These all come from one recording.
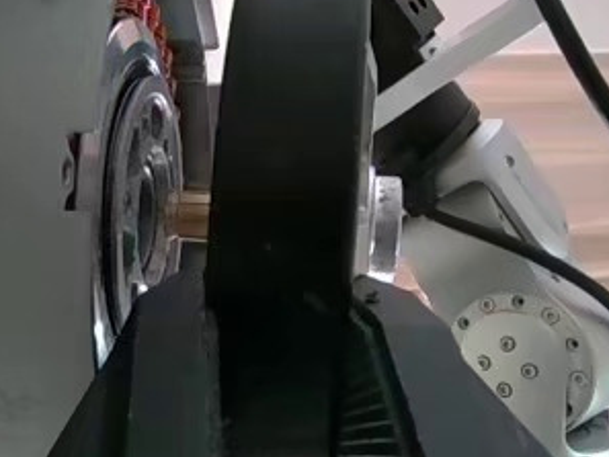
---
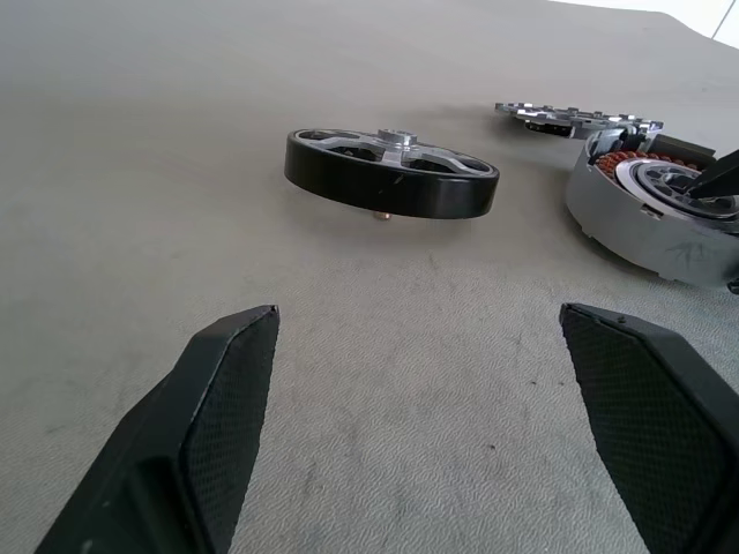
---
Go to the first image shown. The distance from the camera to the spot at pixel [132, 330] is 83 millimeters.
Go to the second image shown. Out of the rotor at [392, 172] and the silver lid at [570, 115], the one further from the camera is the silver lid.
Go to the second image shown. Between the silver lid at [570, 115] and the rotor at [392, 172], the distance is 175 millimeters.
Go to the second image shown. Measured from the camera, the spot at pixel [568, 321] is 99 millimeters away.
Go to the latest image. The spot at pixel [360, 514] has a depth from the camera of 98 millimeters.
